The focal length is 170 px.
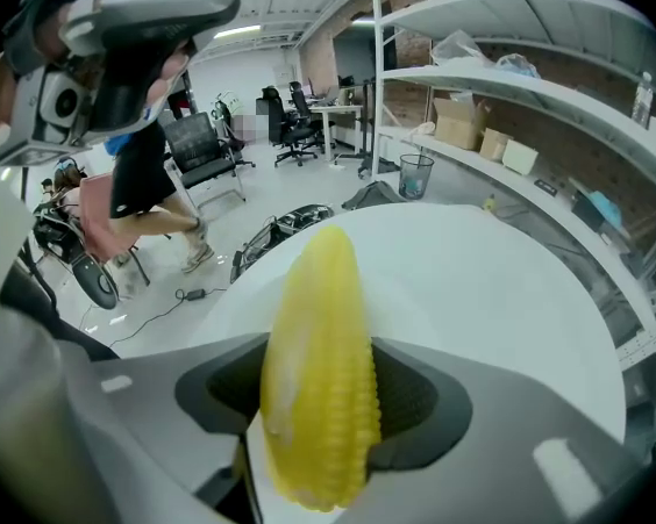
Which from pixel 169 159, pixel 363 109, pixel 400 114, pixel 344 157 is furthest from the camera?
pixel 344 157

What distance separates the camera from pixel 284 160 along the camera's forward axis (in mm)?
2335

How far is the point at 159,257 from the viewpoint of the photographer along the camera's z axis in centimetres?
114.0

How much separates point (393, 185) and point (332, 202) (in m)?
0.529

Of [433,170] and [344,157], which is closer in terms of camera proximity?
[433,170]

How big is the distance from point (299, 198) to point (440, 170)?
1324 millimetres

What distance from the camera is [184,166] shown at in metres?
1.216

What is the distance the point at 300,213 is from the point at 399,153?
1396 mm

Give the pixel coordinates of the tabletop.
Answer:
[471,272]

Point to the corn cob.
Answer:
(318, 365)

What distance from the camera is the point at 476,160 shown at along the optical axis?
0.603 metres

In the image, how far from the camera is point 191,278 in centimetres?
99.6

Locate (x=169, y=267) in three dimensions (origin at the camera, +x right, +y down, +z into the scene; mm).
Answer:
(-1216, 61, 1062)

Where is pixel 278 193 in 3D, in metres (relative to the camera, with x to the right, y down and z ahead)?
(-0.499, -0.693, 1.649)

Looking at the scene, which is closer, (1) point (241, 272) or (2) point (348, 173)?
(1) point (241, 272)

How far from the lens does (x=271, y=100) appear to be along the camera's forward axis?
5.710 feet

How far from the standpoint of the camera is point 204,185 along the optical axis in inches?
79.58

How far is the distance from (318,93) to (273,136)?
2036mm

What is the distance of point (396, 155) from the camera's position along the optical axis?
1744 mm
